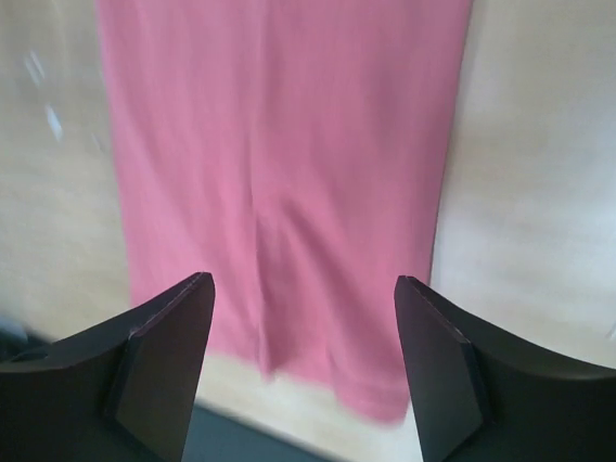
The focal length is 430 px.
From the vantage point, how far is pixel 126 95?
0.289 meters

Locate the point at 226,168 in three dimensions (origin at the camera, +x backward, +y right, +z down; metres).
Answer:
(-0.274, -0.053, -0.040)

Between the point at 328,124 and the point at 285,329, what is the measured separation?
0.468ft

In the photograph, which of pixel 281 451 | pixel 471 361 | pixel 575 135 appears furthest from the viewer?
pixel 281 451

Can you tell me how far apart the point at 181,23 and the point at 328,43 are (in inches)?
3.76

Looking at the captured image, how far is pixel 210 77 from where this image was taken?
257 millimetres

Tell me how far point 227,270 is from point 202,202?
51mm

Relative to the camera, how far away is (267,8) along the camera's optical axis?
0.750ft

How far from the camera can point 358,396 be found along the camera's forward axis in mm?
289

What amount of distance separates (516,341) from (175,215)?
259mm

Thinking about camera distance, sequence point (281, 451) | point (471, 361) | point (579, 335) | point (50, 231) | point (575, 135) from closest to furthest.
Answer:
point (471, 361), point (575, 135), point (579, 335), point (281, 451), point (50, 231)

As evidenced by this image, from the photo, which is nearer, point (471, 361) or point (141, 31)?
point (471, 361)

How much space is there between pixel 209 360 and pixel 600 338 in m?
0.264

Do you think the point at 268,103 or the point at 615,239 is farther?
the point at 268,103

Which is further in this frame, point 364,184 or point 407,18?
point 364,184

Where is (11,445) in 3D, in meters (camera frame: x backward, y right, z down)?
(-0.055, -0.039, 0.028)

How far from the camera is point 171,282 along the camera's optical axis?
327mm

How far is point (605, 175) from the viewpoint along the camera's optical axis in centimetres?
19.2

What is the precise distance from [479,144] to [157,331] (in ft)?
0.582

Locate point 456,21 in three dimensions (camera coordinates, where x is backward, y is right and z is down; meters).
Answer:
(-0.196, 0.069, -0.098)

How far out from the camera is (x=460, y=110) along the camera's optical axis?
208 millimetres

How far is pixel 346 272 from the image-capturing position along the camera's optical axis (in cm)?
26.2

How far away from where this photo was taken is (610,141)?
0.615 feet
